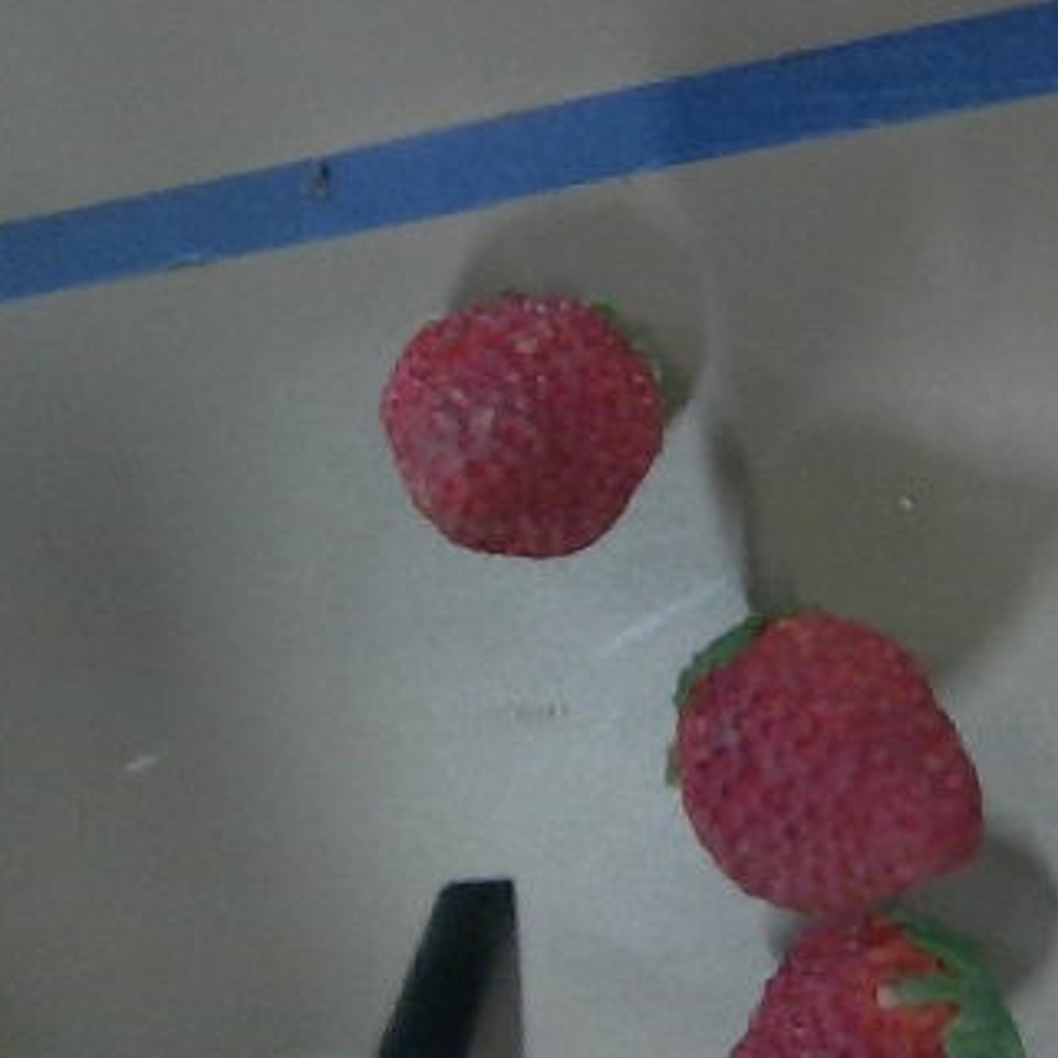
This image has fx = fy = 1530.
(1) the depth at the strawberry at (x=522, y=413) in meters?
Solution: 0.162 meters
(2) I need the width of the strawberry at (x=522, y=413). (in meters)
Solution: 0.030 meters
